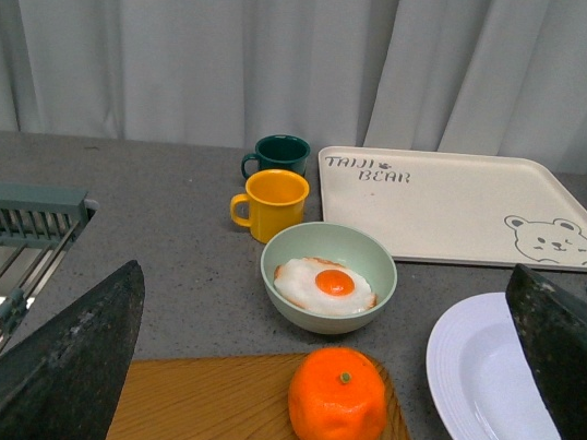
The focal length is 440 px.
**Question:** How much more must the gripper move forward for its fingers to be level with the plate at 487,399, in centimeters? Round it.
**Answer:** 16

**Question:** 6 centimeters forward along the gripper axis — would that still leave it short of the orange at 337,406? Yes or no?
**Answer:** yes

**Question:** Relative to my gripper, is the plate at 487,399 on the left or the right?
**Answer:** right

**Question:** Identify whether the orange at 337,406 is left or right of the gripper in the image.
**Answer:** right

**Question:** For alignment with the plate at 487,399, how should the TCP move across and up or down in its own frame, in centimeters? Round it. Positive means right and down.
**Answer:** 17, 27

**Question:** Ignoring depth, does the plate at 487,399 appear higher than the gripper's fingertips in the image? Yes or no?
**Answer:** no

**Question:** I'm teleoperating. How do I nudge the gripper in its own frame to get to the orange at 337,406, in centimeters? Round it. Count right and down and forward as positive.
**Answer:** 3, 20, 11

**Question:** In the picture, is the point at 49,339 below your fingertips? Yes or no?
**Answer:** yes

